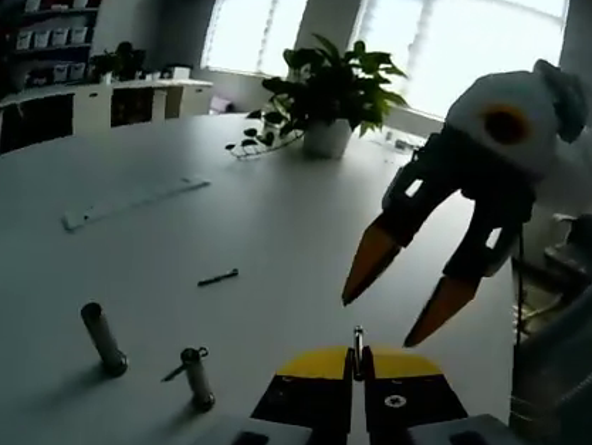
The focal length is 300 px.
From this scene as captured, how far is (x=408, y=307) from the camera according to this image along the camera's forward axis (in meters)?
0.330

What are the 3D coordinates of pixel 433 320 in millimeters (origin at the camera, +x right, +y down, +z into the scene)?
(73, 54, 145)

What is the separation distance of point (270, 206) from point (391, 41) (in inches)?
93.51

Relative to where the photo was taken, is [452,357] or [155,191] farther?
[155,191]

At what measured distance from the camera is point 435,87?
6.736ft

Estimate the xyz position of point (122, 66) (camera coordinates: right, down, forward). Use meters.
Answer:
(-2.012, -1.658, 2.608)

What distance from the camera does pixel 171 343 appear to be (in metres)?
0.245

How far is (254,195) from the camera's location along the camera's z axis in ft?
1.820

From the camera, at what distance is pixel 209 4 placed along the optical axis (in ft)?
11.221

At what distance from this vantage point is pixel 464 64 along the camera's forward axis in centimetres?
184.5

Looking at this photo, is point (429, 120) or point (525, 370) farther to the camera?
point (429, 120)

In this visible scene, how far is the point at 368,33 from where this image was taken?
2249mm

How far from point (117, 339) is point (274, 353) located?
0.153m

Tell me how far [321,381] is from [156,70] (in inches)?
225.61

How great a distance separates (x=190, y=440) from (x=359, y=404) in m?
0.139

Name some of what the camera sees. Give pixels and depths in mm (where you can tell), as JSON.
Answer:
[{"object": "thin cotter pin", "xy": [358, 341]}, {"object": "loose cotter pin", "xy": [217, 277], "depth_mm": 335}]

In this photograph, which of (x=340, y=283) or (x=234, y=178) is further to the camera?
(x=234, y=178)

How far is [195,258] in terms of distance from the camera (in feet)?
1.195
